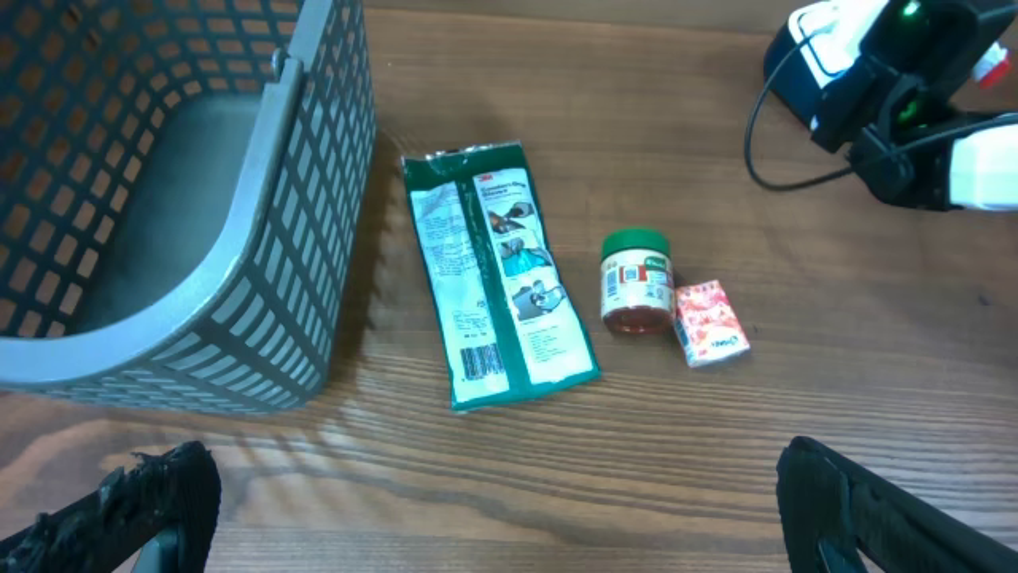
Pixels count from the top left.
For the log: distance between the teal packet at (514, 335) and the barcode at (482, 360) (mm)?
39 millimetres
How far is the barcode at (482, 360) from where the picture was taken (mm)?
473 millimetres
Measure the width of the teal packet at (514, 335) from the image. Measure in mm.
123 millimetres
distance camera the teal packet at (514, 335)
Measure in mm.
486 millimetres
